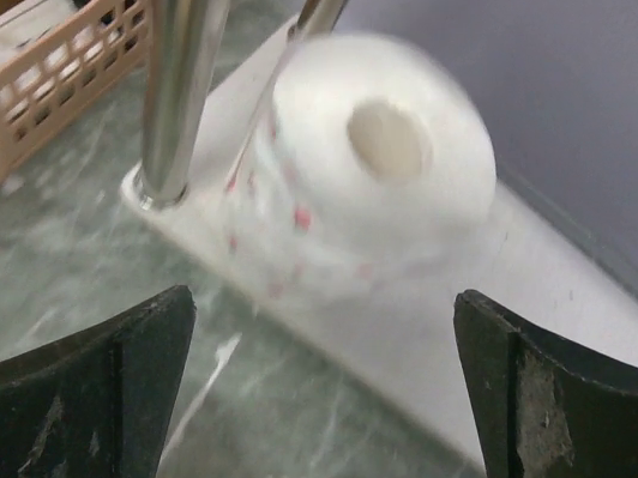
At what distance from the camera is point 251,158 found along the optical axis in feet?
0.693

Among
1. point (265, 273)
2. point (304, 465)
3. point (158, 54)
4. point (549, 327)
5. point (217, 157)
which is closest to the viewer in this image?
point (158, 54)

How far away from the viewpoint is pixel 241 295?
1.135ft

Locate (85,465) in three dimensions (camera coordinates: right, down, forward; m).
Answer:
(-0.042, 0.041, 0.085)

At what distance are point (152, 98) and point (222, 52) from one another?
234 millimetres

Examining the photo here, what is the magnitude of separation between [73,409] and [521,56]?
433 millimetres

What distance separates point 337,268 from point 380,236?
0.027 m

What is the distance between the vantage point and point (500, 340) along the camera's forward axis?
0.109m

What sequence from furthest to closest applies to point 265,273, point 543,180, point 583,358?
point 543,180
point 265,273
point 583,358

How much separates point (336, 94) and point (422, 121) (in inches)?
1.68

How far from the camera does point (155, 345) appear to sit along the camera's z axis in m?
0.117

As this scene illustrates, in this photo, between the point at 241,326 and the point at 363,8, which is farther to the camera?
the point at 363,8

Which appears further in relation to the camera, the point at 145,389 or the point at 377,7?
the point at 377,7

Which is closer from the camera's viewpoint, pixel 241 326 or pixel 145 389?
pixel 145 389

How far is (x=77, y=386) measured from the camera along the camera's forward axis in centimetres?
8.3

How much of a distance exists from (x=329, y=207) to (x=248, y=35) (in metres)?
0.281

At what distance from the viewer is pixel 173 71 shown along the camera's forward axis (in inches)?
6.62

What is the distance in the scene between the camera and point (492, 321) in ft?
0.379

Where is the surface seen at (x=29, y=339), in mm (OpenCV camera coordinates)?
(-176, 61, 293)

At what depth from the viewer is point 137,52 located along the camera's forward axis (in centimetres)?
35.3

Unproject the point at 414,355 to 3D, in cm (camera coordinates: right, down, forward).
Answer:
(6.3, 7.7, 30.8)

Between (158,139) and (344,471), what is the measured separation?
260 mm

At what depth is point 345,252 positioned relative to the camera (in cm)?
20.9
